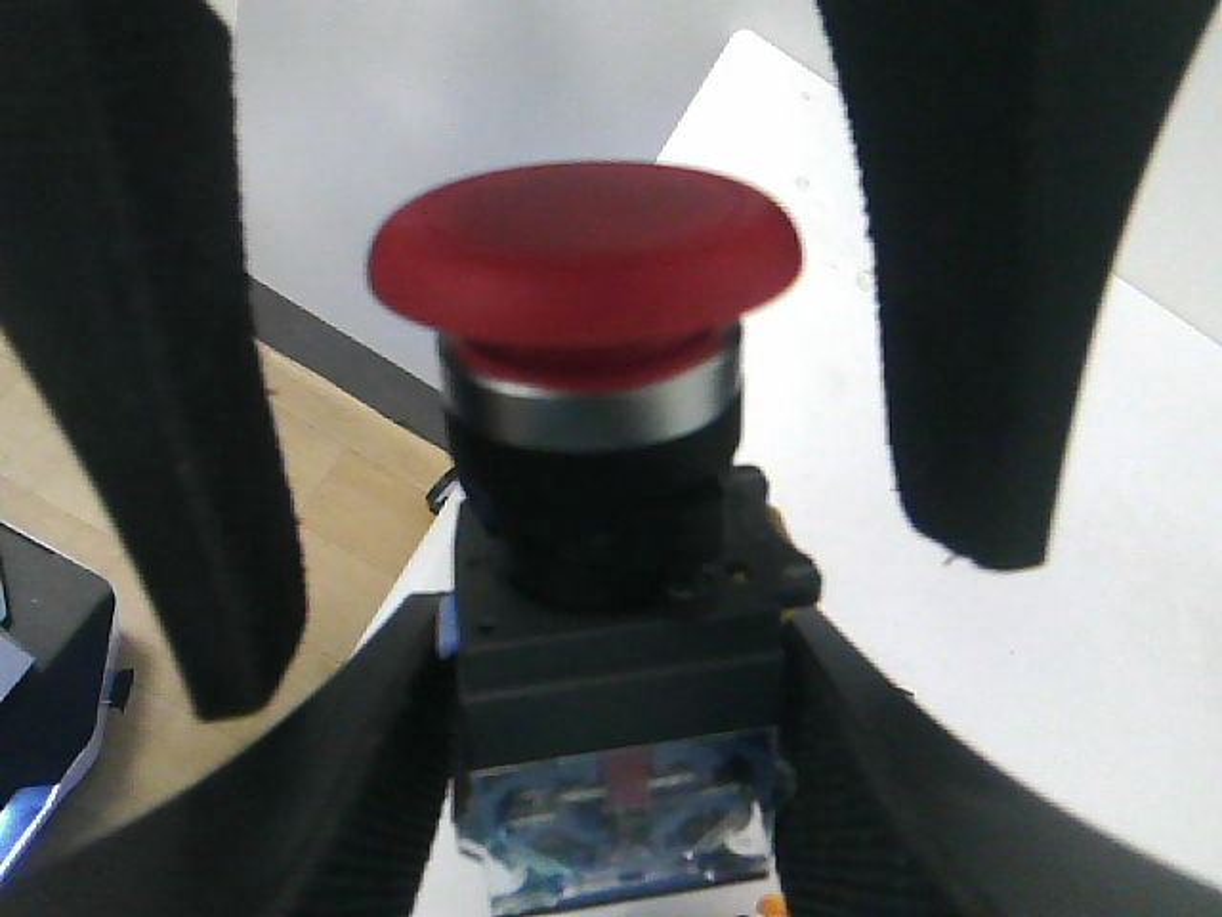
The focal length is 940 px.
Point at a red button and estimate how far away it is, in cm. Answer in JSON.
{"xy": [575, 276], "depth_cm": 7.2}
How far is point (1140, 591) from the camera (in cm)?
53.8
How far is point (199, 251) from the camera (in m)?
0.072
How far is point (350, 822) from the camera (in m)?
0.070
